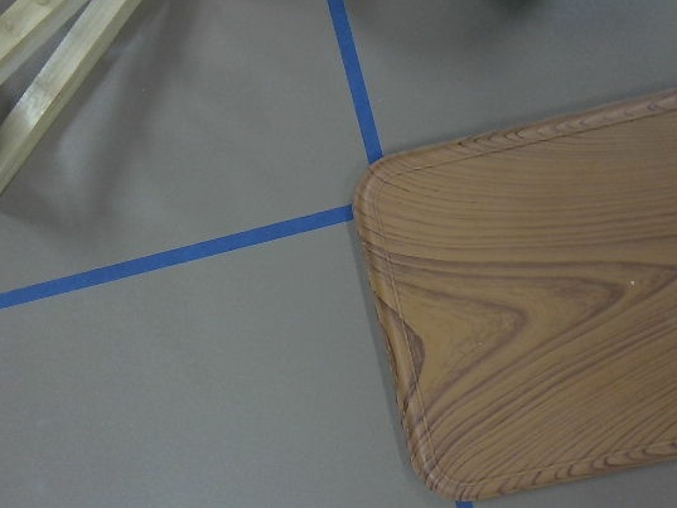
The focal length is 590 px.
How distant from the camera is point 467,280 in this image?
36.1cm

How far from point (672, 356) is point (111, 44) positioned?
0.404m

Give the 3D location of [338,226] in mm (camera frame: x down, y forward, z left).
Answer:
(-18, 376, 0)

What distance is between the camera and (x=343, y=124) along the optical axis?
14.84 inches

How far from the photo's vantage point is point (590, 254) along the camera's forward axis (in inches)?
14.11

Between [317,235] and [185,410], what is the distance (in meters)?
0.141

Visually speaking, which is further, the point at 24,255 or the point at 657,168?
the point at 24,255

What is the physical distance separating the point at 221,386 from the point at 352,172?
0.161 metres

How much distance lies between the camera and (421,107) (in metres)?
0.375

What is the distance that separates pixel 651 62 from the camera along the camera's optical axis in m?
0.369

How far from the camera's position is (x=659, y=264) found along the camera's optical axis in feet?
1.171

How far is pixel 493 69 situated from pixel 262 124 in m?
0.151

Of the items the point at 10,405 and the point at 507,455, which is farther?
the point at 10,405

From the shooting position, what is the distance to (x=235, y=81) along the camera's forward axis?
0.380 m

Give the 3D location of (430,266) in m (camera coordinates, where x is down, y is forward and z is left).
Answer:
(0.008, 0.362, -0.057)

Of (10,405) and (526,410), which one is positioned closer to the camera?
(526,410)

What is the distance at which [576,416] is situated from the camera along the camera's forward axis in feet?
1.171

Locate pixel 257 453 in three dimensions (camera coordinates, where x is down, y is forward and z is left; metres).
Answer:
(0.127, 0.375, 0.051)

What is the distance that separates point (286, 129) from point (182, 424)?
20.2cm

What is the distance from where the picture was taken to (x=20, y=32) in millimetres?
311

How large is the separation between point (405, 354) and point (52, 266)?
23.7cm
